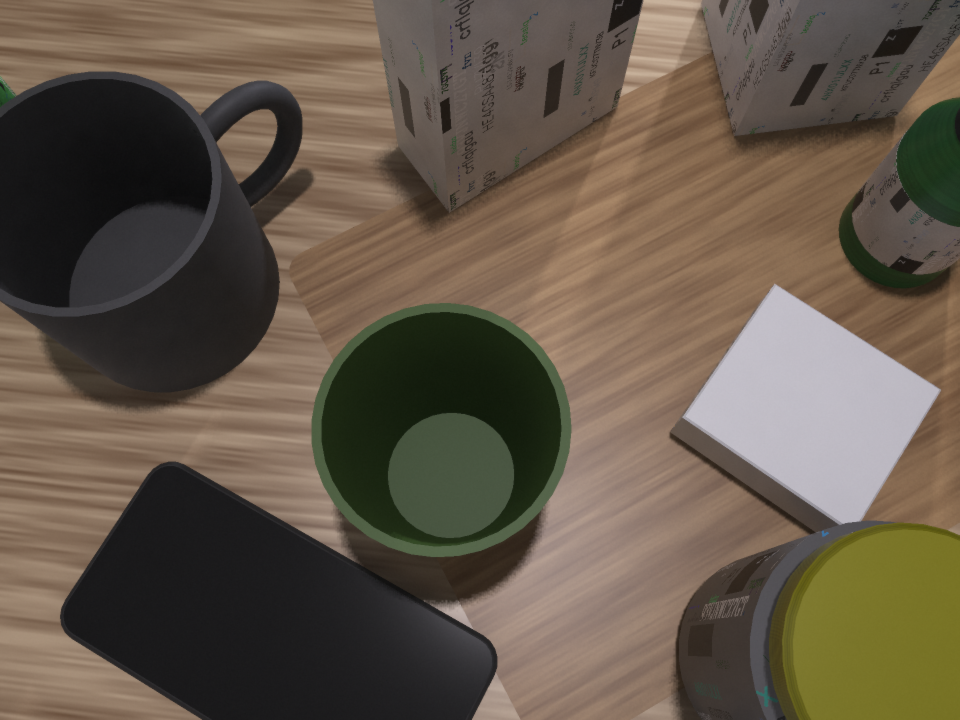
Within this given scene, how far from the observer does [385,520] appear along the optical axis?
0.30 meters

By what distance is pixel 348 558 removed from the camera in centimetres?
34.0

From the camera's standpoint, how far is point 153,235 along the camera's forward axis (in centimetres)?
38.2

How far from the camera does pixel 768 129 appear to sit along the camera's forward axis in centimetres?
39.7

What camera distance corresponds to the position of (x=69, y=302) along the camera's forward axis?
0.37m

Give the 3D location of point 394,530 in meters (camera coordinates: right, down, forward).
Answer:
(-0.027, 0.054, 0.289)

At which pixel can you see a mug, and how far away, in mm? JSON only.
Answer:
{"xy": [130, 216], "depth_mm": 385}

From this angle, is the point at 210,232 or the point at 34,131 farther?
the point at 34,131

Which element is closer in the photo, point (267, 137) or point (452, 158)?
point (452, 158)

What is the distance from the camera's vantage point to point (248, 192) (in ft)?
1.20

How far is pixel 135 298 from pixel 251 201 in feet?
0.31

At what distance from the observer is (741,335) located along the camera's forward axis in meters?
0.34

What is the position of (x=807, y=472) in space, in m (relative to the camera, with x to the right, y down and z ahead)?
(0.117, 0.040, 0.329)

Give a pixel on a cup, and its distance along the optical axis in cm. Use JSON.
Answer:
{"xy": [441, 430], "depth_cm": 35.7}

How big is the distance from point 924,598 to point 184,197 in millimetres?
312

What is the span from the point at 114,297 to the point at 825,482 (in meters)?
0.28

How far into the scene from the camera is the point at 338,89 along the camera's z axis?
408 millimetres

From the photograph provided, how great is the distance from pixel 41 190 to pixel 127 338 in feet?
0.26

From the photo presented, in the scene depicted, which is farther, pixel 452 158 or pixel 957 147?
pixel 452 158
